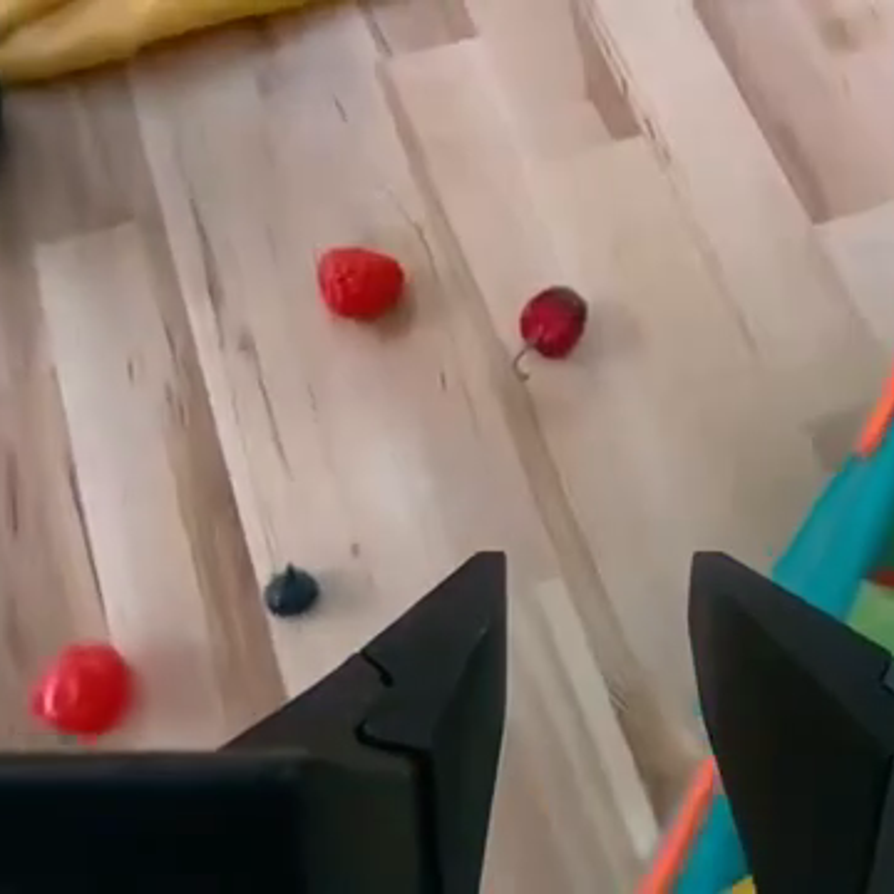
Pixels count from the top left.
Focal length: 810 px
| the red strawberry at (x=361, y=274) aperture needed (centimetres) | 3 |
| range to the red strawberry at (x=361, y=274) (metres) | 0.26 |
